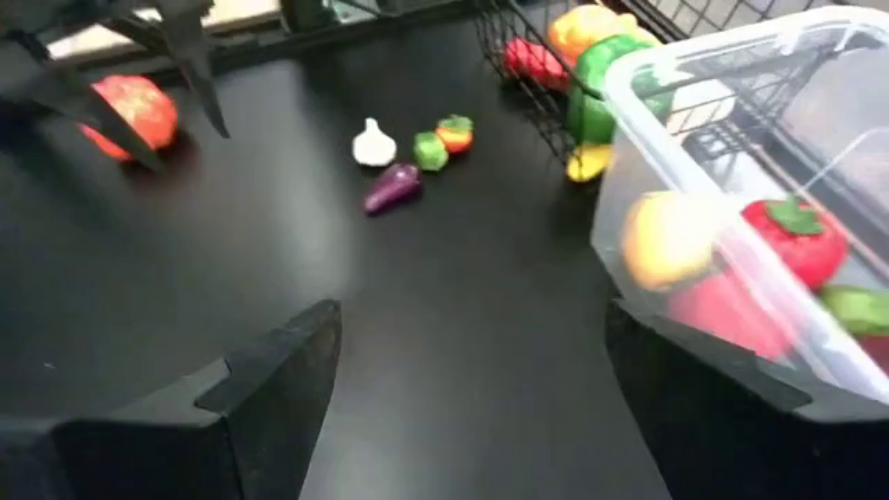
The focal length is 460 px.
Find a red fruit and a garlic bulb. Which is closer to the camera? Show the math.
Red fruit: pixel (803, 236), depth: about 28.3 cm
Garlic bulb: pixel (375, 147), depth: about 41.4 cm
Depths: 28.3 < 41.4
Closer to the camera: red fruit
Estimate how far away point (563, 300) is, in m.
0.34
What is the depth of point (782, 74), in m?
0.30
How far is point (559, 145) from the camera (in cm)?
43.1
